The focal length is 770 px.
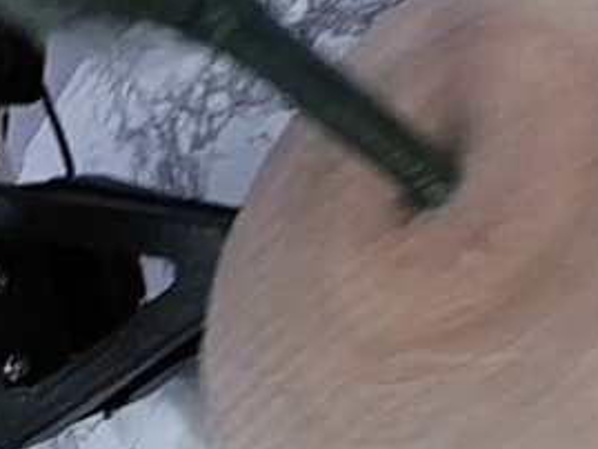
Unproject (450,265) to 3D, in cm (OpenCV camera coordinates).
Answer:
(2.0, 0.5, 10.0)

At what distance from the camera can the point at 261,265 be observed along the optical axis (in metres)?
0.136

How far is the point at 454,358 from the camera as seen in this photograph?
0.299 feet

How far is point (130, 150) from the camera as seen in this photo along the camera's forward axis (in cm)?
38.6

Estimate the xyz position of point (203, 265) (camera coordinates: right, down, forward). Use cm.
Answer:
(-2.0, 0.8, 15.6)

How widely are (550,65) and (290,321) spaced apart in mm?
56

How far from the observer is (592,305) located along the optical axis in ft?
0.263

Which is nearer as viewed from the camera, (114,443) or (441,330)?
(441,330)

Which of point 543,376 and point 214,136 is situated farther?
point 214,136

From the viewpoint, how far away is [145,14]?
73 millimetres

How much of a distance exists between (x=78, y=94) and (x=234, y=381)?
0.461 meters

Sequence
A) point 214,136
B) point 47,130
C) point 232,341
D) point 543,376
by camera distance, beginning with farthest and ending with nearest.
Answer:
point 47,130 → point 214,136 → point 232,341 → point 543,376

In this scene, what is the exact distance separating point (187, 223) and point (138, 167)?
0.212 m

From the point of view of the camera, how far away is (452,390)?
89 millimetres

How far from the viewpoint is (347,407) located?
10.0 centimetres

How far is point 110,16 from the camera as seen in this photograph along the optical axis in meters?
0.072

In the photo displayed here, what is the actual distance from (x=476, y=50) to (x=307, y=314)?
0.050 metres

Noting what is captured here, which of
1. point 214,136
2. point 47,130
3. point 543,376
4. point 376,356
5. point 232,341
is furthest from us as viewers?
point 47,130

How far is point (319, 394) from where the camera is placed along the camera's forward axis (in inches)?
4.17

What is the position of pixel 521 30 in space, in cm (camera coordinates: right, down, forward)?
(3.4, -3.0, 11.2)

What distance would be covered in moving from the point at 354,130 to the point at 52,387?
10.9 centimetres

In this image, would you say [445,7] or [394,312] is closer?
[394,312]

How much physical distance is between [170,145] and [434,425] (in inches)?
10.79
